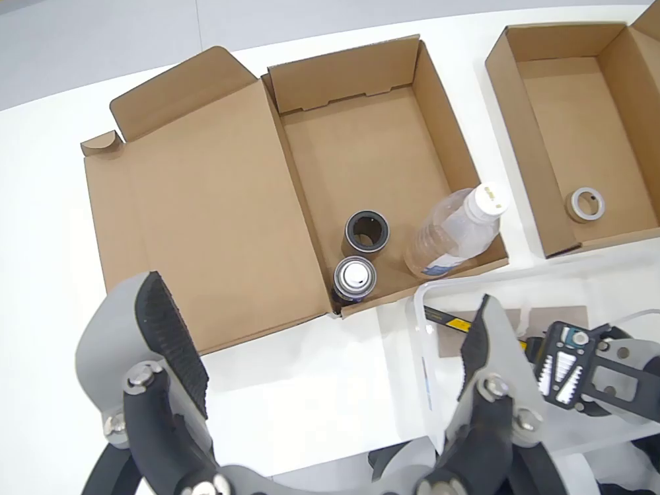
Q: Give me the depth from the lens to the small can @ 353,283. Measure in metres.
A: 0.320 m
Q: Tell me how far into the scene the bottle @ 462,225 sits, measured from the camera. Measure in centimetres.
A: 27.7 cm
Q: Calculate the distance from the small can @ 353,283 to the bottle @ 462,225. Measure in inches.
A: 4.5 in
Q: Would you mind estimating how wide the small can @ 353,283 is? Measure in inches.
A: 1.7 in
